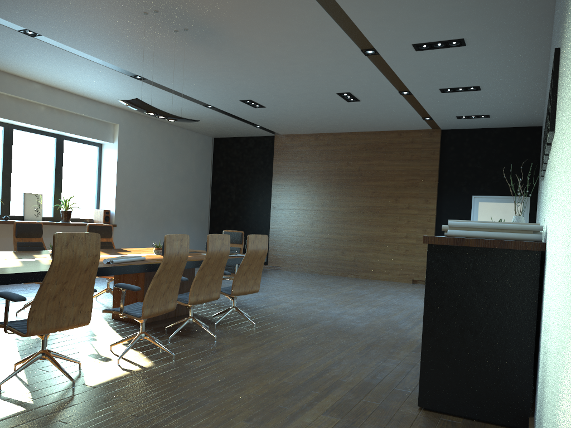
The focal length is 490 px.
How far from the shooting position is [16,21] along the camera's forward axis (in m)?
6.44

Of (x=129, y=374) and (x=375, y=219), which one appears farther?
(x=375, y=219)

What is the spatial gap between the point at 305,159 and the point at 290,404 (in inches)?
404

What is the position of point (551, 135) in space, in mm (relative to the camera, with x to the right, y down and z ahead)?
(1611, -612, 2988)

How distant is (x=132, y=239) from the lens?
11.9 metres

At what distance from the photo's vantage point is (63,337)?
496 cm

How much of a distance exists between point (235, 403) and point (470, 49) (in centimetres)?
557

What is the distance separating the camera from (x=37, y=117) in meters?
9.61

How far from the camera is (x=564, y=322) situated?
1.28 meters

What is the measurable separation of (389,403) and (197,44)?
18.0 ft

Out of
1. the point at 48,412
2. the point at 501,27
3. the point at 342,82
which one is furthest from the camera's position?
the point at 342,82

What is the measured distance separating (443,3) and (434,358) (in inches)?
153

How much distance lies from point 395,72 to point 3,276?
6.25 meters

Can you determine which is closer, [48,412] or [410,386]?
[48,412]

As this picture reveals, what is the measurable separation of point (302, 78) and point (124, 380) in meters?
6.05

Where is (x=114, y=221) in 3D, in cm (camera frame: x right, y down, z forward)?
(-395, -35, 1138)

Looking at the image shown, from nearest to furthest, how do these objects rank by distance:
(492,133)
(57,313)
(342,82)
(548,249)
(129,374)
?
(548,249)
(57,313)
(129,374)
(342,82)
(492,133)

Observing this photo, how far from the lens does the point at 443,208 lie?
38.5 feet

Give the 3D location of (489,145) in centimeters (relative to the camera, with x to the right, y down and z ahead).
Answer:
(465, -209, 1127)

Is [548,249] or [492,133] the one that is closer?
[548,249]

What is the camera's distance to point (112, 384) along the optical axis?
3671 mm

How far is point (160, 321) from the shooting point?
19.7 ft

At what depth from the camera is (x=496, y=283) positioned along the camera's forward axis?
10.7ft
